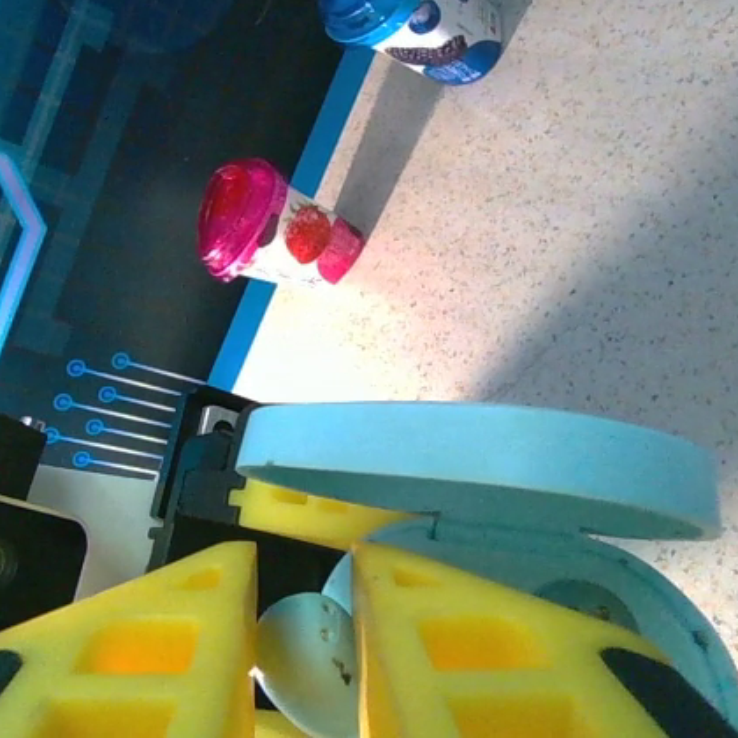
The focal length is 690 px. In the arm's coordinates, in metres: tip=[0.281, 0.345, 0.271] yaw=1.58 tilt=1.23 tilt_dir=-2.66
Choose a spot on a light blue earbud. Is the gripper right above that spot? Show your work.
Light blue earbud: pixel (303, 659)
Where the gripper would land: (308, 579)
Offset right in the image ≈ 0.000 m
Offset up in the image ≈ -0.010 m
Image right, in the arm's axes = (cos(yaw), sin(yaw)) = (cos(1.58), sin(1.58)) = (-0.009, 1.000)
Image up, in the arm's axes = (-sin(yaw), cos(yaw)) = (-1.000, -0.009)
Move = offset right × image right + offset up × image up = 0.000 × (-0.009, 1.000) + (-0.010) × (-1.000, -0.009) = (0.010, 0.000) m
New position = tip + move = (0.281, 0.345) + (0.010, 0.000) = (0.291, 0.345) m
Length of the move = √(0.010² + 0.000²) = 0.010 m
Lined up (within 0.02 m)? 0.010 < 0.02, so yes
